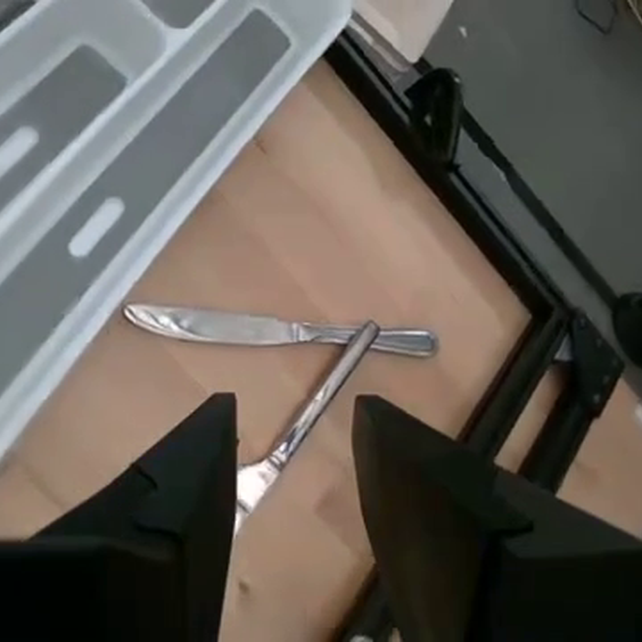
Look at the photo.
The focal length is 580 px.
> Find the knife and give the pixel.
x=277, y=329
